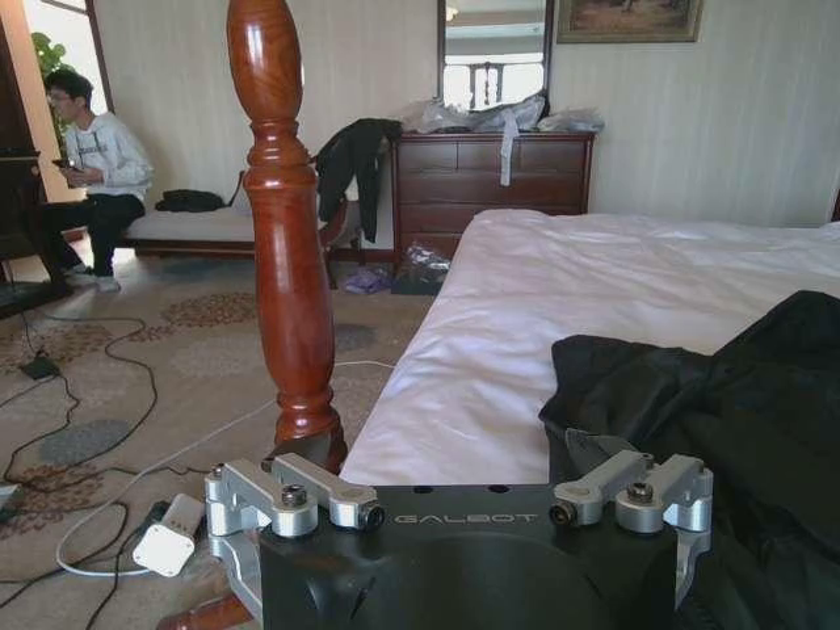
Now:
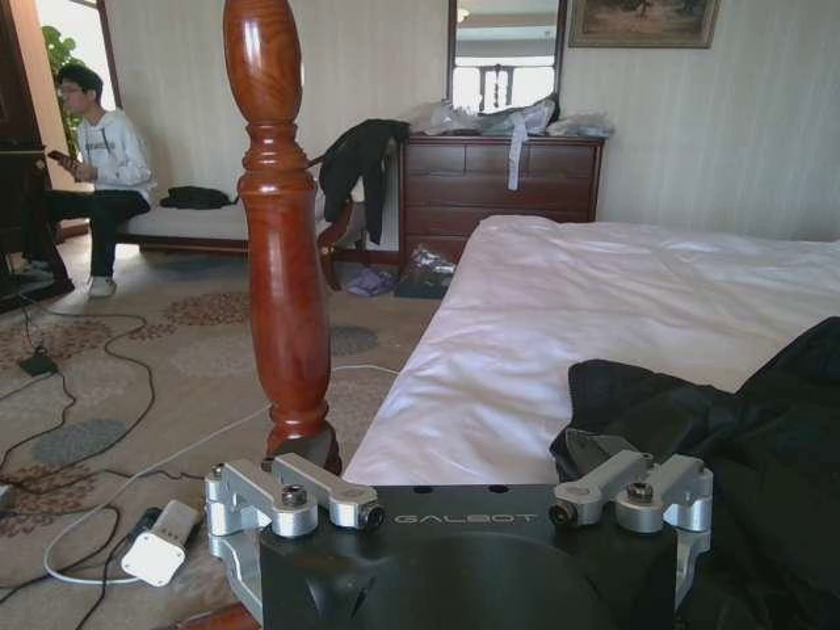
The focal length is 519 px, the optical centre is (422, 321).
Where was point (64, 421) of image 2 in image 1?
[69, 422]
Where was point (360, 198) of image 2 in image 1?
[354, 197]
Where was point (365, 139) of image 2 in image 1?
[358, 139]
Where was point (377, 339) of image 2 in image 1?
[375, 335]
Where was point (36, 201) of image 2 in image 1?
[30, 208]
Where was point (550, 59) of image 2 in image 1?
[539, 56]
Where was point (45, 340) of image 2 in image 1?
[45, 344]
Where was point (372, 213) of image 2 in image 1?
[366, 212]
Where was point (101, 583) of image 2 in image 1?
[114, 575]
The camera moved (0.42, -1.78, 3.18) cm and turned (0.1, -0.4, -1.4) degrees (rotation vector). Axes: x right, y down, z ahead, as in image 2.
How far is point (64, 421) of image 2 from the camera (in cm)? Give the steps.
Match in image 1: (69, 422)
Lens distortion: small
Without the rotation = (69, 422) rotated by (-0.1, 0.4, 1.4) degrees = (72, 414)
Parallax in x = 72 − 64 = 8 px, too small to triangulate
Estimated depth ≈ 165.1 cm
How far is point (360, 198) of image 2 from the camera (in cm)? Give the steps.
Match in image 1: (354, 197)
Lens distortion: small
Without the rotation = (354, 197) rotated by (-0.1, 0.4, 1.4) degrees = (361, 196)
Parallax in y = 196 − 198 = -2 px, too small to triangulate
Estimated depth ≈ 284.7 cm
